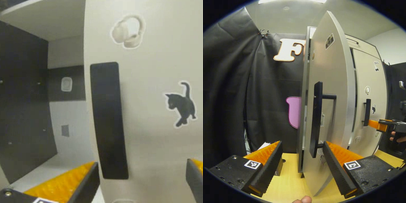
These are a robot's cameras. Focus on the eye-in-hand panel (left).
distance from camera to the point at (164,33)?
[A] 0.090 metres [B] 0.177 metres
[B]

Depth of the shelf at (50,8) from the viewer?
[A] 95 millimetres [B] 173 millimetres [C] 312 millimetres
[C]

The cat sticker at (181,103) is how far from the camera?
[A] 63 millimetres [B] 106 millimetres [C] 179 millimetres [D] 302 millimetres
[C]

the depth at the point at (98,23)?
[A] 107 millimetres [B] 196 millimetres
[B]

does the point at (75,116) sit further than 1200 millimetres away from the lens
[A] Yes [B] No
[B]

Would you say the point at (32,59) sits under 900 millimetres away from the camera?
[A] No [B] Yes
[B]

